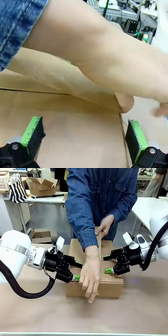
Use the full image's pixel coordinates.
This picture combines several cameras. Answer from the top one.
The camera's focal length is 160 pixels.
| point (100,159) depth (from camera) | 137 millimeters |
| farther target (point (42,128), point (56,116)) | point (56,116) |
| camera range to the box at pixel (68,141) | 139 millimeters |
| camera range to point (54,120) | 166 millimeters |
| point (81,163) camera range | 130 millimeters |
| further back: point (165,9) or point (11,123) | point (165,9) |
